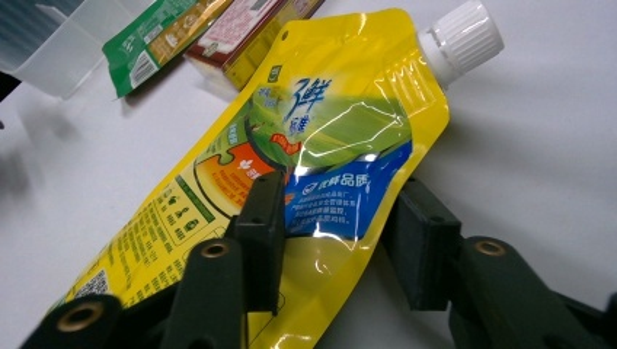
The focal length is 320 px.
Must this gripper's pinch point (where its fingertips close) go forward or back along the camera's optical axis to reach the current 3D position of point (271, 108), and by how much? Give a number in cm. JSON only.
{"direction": "forward", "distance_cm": 3.6}

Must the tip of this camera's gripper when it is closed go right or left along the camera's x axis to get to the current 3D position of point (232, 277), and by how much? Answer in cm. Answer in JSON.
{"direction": "left", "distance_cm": 2.3}

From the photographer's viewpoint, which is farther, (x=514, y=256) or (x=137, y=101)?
(x=137, y=101)

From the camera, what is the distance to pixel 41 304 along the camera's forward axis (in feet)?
0.663

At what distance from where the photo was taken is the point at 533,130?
0.385 ft

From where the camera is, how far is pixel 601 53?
11.9 cm

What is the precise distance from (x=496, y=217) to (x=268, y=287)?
0.084 meters

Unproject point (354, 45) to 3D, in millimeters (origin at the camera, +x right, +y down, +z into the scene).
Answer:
(18, -51, 125)

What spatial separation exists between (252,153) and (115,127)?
20.1 centimetres

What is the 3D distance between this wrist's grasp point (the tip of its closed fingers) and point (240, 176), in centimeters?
4.7

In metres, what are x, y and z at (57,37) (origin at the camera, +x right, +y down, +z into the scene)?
(-0.273, -0.150, 0.342)

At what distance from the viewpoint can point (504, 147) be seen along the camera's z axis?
119 millimetres

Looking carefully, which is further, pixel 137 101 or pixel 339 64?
pixel 137 101

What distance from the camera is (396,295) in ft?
0.368

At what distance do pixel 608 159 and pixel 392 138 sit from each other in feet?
0.245

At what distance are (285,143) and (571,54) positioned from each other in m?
0.118

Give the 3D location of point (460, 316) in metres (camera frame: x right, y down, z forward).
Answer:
(0.032, 0.030, 0.067)

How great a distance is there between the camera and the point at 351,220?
3.39 inches

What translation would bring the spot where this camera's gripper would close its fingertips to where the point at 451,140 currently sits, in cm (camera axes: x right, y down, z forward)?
(5.0, -2.1, 1.8)

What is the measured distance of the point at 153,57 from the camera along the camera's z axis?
0.954 ft

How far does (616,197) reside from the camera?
97 millimetres

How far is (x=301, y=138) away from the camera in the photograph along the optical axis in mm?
114

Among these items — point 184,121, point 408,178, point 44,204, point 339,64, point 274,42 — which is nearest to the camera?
point 408,178

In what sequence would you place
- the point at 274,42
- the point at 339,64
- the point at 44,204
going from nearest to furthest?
the point at 339,64 < the point at 274,42 < the point at 44,204

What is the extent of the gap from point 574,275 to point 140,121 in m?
0.287

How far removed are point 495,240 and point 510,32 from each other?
0.394 feet
